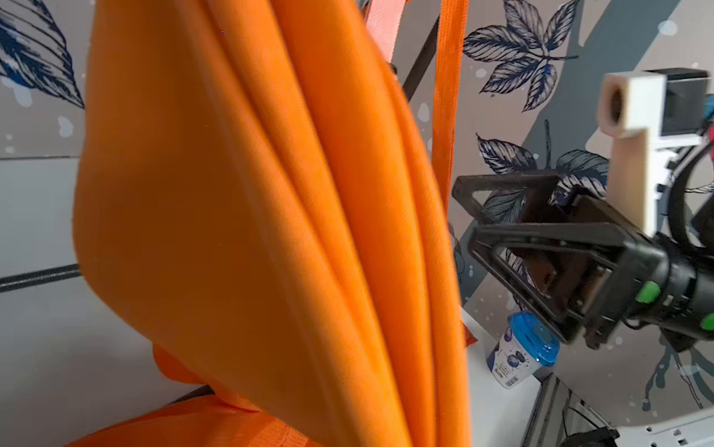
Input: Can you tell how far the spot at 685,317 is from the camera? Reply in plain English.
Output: 21.0 cm.
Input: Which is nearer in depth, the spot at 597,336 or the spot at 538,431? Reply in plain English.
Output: Should be the spot at 597,336.
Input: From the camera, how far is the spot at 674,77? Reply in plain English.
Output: 17.5 cm.
